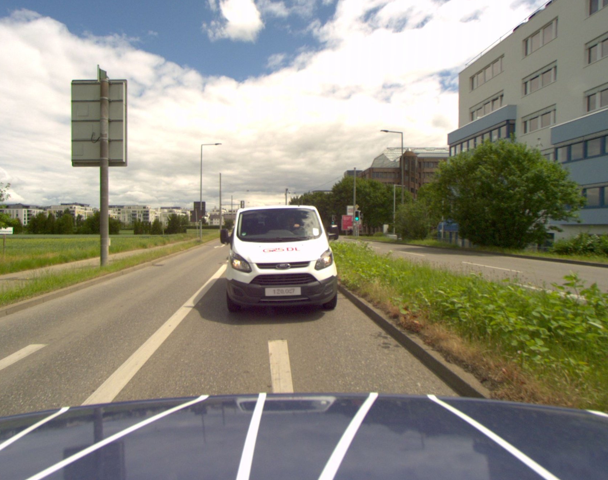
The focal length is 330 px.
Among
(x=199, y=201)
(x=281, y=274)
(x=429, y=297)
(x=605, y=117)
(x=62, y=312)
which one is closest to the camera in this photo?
(x=281, y=274)

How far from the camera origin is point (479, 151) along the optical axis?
18.8 m

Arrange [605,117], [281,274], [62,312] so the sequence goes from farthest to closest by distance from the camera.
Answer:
[605,117]
[62,312]
[281,274]

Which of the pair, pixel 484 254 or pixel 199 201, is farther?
pixel 199 201

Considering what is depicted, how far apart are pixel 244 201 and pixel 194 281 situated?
162 feet

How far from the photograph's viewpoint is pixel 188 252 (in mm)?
20142

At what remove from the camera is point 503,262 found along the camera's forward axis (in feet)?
48.7

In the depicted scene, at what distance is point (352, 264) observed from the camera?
9.91 m

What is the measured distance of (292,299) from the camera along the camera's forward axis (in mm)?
5061

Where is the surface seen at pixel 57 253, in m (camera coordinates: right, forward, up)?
(-16.40, 19.91, -0.94)

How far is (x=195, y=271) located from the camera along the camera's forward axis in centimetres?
1199

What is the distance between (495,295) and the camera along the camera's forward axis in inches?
192

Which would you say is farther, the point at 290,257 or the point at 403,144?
the point at 403,144

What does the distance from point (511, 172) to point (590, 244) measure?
7033 mm

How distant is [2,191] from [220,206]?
130ft

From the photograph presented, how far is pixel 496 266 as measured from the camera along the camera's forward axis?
537 inches

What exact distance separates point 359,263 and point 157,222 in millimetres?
66131

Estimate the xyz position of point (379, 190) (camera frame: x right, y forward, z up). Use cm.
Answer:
(1541, 7265, 1060)

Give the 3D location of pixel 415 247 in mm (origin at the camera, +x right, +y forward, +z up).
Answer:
(7534, 24301, -504)

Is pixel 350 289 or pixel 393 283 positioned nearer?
pixel 393 283

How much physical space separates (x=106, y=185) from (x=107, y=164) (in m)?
0.87

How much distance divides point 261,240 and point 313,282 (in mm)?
2426

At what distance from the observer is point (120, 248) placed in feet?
90.4
